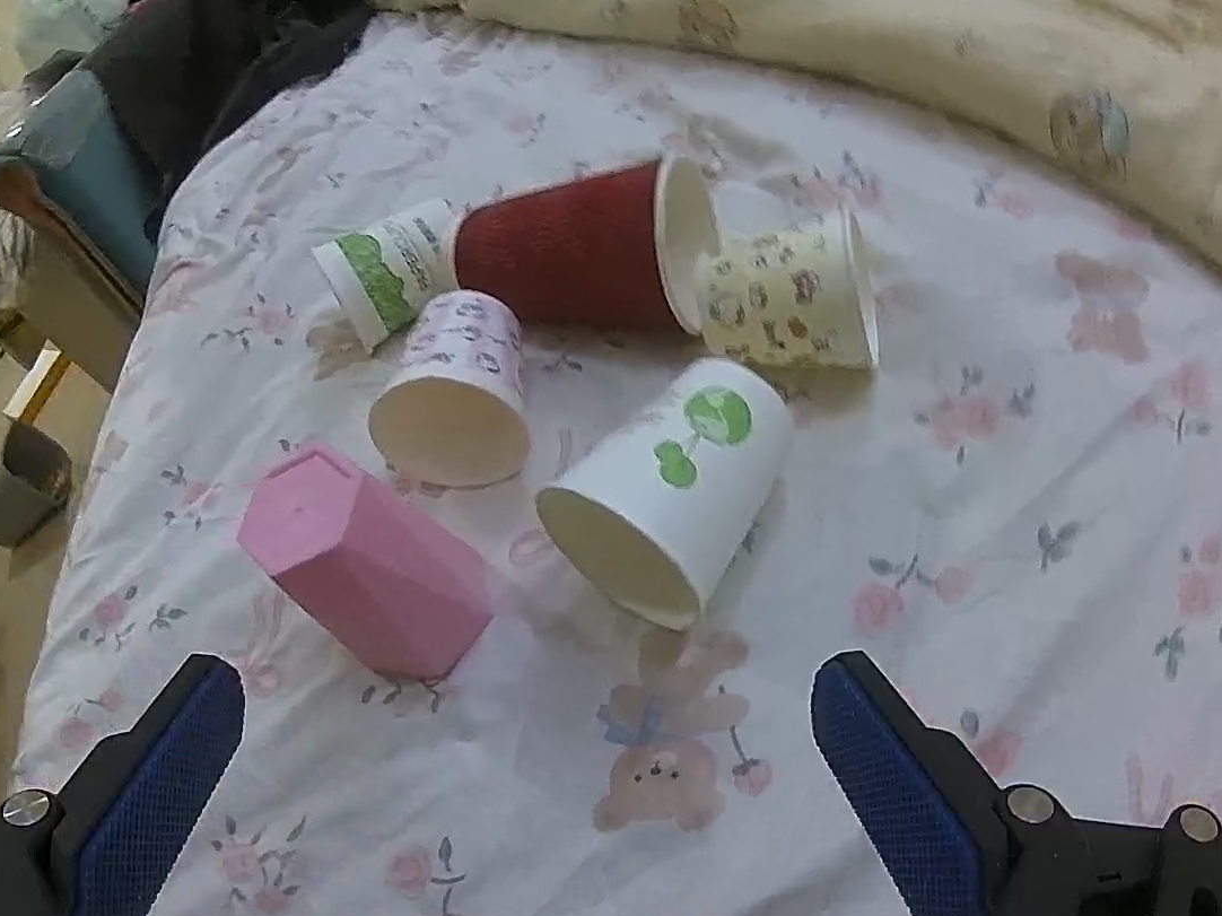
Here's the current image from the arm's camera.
The yellow bear-print cup seen at x=790, y=294, compared to the pink hexagonal cup seen at x=375, y=569, appears on the right side in the image.
In image terms, the vertical direction the yellow bear-print cup seen at x=790, y=294 must move to reach the pink hexagonal cup seen at x=375, y=569 is down.
